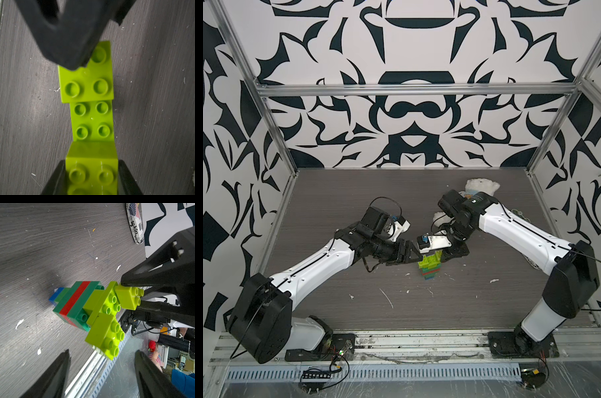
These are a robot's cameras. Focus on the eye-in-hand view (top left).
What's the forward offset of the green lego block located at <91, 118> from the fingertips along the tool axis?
1.4 centimetres.
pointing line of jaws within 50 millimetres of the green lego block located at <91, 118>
Yes.
